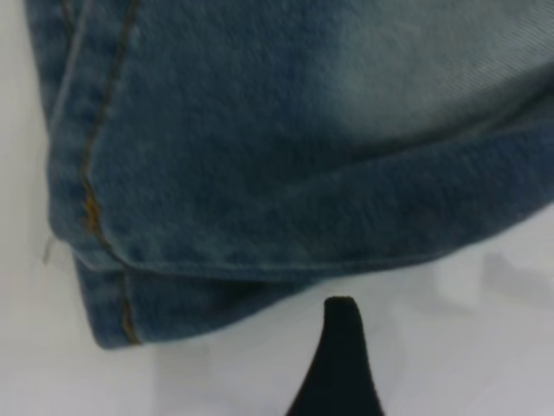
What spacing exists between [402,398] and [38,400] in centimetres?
10.4

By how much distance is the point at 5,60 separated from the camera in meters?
0.164

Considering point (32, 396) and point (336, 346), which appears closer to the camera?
point (336, 346)

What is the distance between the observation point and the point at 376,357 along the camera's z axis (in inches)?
6.02

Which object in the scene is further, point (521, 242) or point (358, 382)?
point (521, 242)

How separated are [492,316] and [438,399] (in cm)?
2.8

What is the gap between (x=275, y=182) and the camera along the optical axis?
0.503ft

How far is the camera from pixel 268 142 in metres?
0.153

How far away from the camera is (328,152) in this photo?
153 millimetres

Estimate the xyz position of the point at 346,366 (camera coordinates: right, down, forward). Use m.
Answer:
(0.011, 0.027, 0.095)

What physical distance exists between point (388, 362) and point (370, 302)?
0.058 ft

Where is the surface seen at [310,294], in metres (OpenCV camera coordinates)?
(0.008, 0.024, 0.155)

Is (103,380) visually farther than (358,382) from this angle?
Yes

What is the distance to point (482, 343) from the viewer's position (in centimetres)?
15.3

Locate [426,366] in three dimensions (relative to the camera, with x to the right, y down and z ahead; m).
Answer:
(0.041, 0.044, 0.152)

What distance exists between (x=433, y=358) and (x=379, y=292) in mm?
24

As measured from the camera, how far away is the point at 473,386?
15.1cm

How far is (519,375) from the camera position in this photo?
5.96 inches

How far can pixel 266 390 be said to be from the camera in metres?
0.152

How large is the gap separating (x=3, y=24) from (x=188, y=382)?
0.123 m
